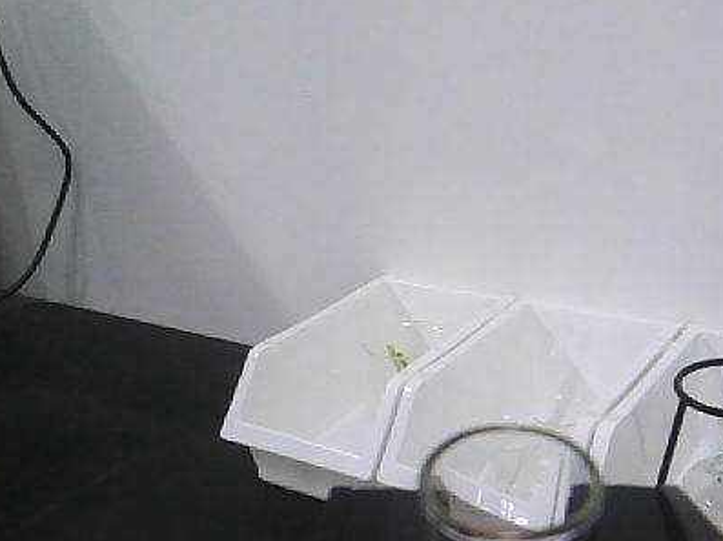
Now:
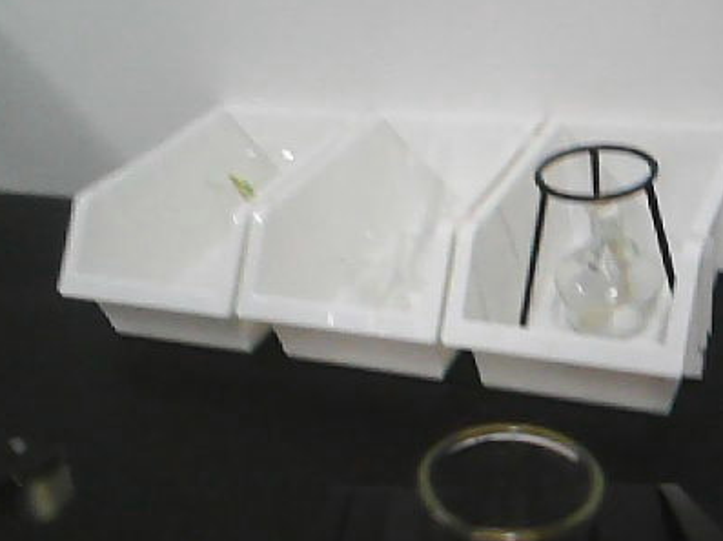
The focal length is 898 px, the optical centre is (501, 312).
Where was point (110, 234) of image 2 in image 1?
[272, 386]
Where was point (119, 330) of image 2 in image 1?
[264, 477]
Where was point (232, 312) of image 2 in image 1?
[373, 476]
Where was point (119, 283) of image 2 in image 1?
[273, 434]
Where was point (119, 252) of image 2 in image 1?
[276, 403]
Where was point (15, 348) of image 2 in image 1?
[168, 480]
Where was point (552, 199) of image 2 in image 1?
[689, 407]
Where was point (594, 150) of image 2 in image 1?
out of view
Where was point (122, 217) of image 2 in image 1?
[285, 372]
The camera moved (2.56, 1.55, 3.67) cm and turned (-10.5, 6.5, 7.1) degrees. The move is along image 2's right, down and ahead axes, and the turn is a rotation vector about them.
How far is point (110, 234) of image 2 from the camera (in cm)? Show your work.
Match in image 1: (272, 386)
Lens distortion: small
With the camera's turn undone = (272, 386) rotated by (10.5, -6.5, -7.1) degrees = (161, 256)
Parallax in x = 161 - 110 = 51 px
Pixels from centre = 161 - 501 = -340 px
Depth = (focal length * move right - pixels from centre * move ahead) / parallax = (898 * 2.56 - (-340) * 3.67) / 51 = (2298.88 - (-1247.8)) / 51 = 3546.68 / 51 = 69.5 cm
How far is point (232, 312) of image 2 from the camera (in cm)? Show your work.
Match in image 1: (373, 476)
Lens distortion: small
With the camera's turn undone = (373, 476) rotated by (10.5, -6.5, -7.1) degrees = (282, 332)
Parallax in x = 282 - 232 = 50 px
Pixels from centre = 282 - 501 = -219 px
Depth = (focal length * move right - pixels from centre * move ahead) / parallax = (898 * 2.56 - (-219) * 3.67) / 50 = (2298.88 - (-803.73)) / 50 = 3102.61 / 50 = 62.1 cm
